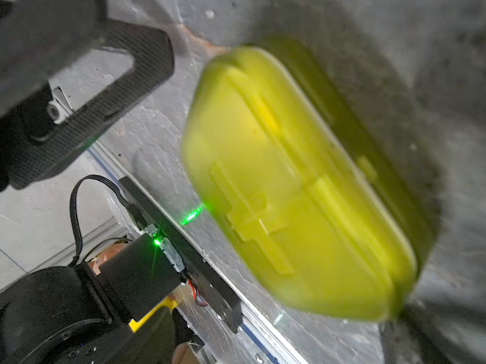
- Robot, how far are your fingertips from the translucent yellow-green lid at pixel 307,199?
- About 5.3cm straight-line.
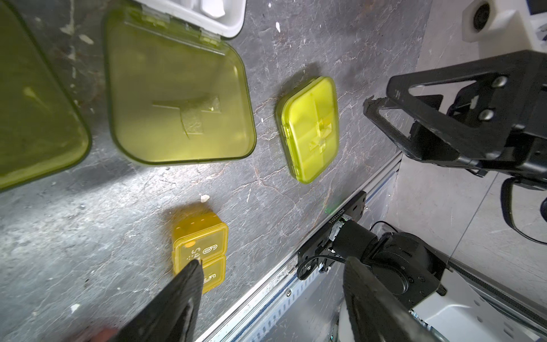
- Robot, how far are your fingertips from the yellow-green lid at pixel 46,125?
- About 12.2cm straight-line.
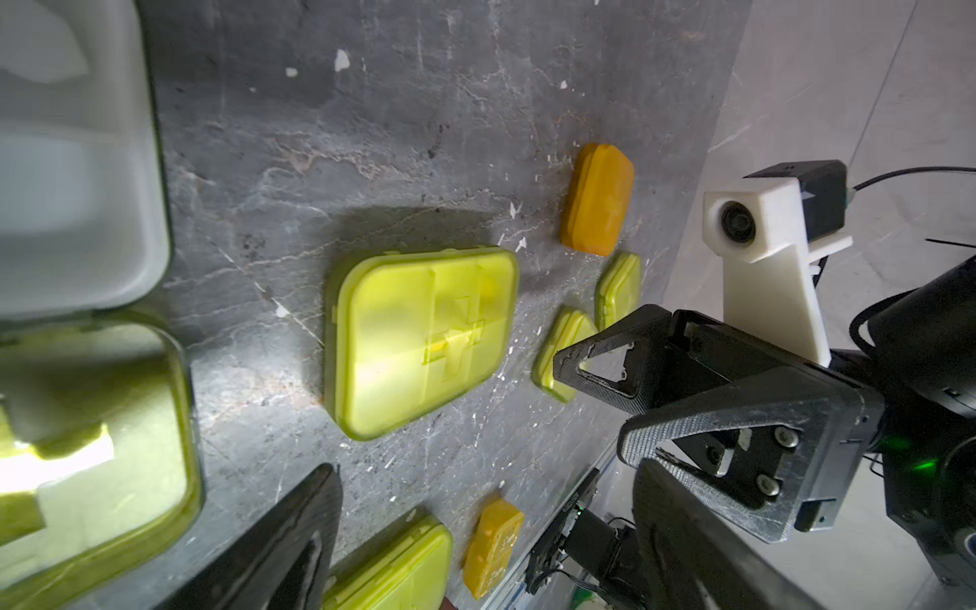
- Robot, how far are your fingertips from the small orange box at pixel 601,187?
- About 19.8cm straight-line.
